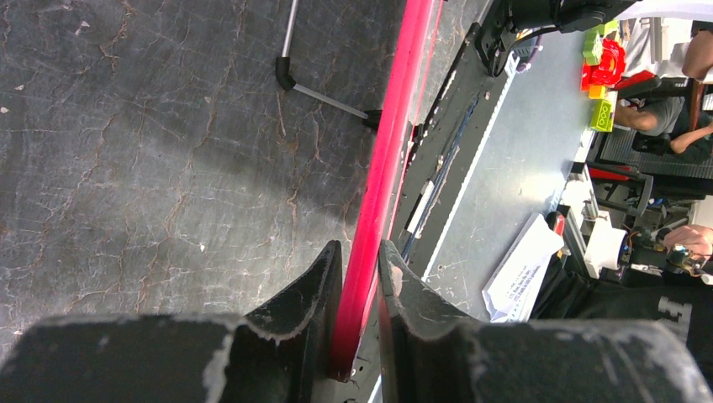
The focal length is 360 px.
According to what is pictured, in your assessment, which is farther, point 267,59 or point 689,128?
point 689,128

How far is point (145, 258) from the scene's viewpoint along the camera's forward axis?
0.241 m

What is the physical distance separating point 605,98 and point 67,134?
3.305ft

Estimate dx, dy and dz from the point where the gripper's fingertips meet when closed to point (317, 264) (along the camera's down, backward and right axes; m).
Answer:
(0.001, 0.034, -0.012)

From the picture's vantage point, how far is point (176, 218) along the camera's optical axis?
0.251m

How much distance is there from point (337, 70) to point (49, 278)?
254 millimetres

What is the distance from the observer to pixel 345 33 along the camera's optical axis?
323 mm

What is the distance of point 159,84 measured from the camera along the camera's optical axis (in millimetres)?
229

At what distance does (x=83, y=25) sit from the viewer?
19.8 centimetres

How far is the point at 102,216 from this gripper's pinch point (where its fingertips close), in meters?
0.172

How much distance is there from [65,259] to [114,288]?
3.3 cm

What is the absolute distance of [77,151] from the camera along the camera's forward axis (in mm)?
206

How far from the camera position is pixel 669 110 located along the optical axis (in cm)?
316.2

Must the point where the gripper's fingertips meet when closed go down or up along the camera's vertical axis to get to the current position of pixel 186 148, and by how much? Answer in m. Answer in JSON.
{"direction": "up", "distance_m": 0.056}

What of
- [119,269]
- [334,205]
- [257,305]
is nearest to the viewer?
[119,269]

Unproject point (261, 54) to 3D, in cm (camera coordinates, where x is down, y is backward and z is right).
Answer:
(-11.2, -27.2, -7.5)

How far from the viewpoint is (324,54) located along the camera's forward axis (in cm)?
31.1

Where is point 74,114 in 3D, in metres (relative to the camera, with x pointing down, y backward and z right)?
(-0.050, -0.202, -0.162)

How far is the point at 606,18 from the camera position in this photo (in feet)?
1.422

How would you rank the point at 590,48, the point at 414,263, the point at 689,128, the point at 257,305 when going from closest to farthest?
the point at 257,305 → the point at 414,263 → the point at 590,48 → the point at 689,128

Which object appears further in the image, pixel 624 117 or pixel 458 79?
pixel 624 117

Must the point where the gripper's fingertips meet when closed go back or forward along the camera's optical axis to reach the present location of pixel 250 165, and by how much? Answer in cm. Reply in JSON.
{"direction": "forward", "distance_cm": 13.3}

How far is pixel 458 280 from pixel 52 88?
503 millimetres

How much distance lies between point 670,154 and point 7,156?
484.7 cm

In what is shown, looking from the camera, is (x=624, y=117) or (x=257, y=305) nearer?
(x=257, y=305)

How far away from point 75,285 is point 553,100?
29.73 inches

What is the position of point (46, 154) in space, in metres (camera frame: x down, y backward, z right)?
(-0.027, -0.197, -0.173)
